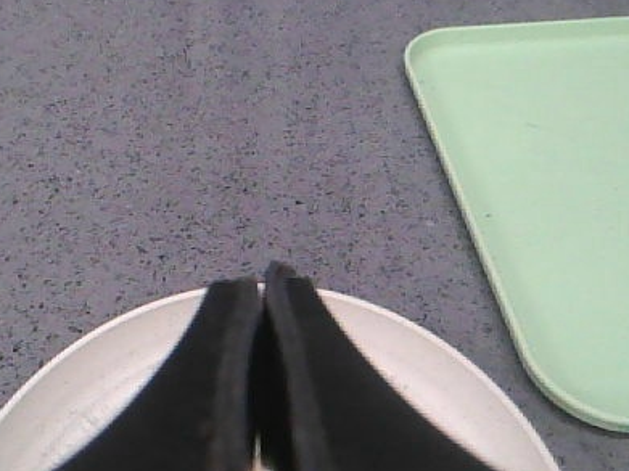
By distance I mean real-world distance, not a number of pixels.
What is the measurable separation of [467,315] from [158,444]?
281 millimetres

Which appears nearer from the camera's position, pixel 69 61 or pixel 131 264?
pixel 131 264

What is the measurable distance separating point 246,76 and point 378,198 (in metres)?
0.124

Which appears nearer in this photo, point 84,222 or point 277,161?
point 84,222

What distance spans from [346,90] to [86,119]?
0.488 ft

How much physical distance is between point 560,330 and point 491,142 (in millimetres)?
119

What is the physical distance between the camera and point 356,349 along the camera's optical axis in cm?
10.0

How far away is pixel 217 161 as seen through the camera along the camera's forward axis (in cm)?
40.6

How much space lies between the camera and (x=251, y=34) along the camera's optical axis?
0.490 m

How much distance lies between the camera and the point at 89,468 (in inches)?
2.79

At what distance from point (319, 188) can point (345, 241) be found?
3.7 centimetres

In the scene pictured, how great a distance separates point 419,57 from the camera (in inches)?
18.44

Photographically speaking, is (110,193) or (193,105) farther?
(193,105)

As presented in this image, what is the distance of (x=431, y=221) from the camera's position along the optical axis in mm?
381

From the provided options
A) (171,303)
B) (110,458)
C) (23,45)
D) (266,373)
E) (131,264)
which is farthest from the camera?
(23,45)

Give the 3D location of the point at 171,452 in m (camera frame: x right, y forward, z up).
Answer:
(-0.013, 0.074, -0.020)

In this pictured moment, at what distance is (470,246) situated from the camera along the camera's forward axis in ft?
1.219

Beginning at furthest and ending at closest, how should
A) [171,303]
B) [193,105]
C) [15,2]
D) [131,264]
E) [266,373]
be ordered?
[15,2] > [193,105] > [131,264] > [171,303] > [266,373]

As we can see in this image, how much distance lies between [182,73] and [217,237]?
13.7 cm

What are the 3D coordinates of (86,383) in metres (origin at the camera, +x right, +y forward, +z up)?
(-0.085, 0.296, -0.055)

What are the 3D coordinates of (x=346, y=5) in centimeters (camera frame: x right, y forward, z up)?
(2.2, 51.9, 15.4)

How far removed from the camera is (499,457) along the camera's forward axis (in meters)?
0.285

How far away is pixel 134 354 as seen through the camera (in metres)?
0.306
